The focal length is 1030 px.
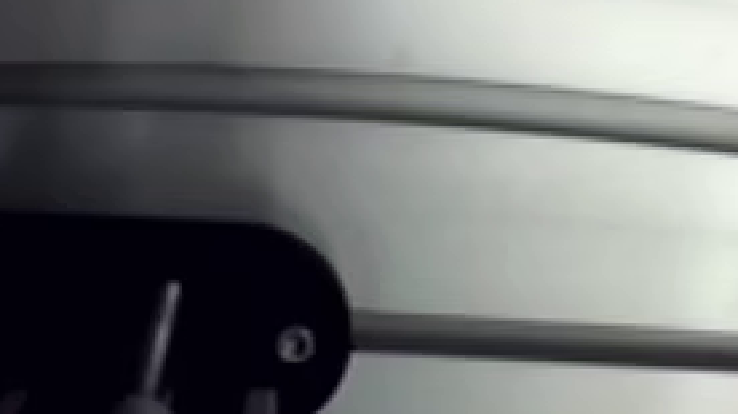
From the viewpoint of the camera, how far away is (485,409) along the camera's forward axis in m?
0.223

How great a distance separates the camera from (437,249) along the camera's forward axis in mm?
213

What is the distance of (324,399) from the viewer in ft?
0.686

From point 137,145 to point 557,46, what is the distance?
87 mm

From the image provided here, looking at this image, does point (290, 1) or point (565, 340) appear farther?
point (565, 340)

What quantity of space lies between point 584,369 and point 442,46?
3.05 inches

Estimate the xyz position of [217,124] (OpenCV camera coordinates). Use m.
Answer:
(-0.030, -0.017, 0.205)

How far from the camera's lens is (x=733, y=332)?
22.4 centimetres

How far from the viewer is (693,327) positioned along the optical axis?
0.218 meters

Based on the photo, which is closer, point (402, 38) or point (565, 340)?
point (402, 38)

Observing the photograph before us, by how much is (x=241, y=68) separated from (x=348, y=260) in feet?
0.149

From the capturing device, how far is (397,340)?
0.221 metres

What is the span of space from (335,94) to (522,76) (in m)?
0.038

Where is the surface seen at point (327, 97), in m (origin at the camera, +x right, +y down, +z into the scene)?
(-0.008, -0.022, 0.209)

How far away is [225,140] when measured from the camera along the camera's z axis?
20.6cm

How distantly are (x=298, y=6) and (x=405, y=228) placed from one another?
0.050 meters

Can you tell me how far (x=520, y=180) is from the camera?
0.210 metres

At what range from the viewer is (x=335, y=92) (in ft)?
0.684

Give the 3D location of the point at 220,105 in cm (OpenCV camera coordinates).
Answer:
(-3.0, -2.1, 20.7)
